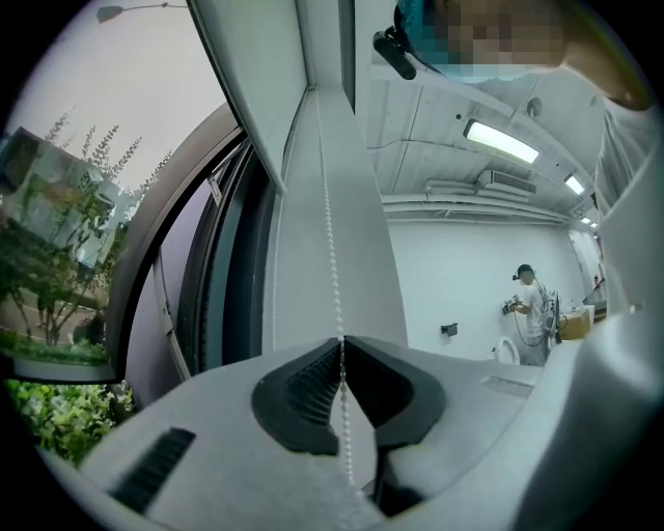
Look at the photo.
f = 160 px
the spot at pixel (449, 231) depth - 195 centimeters.
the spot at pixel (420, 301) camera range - 168 centimeters.
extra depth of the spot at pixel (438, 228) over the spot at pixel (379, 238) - 170 centimeters.
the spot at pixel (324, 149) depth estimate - 37 centimeters.
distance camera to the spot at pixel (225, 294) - 21 centimeters.
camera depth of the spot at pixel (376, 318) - 22 centimeters.
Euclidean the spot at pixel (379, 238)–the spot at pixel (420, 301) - 175 centimeters.
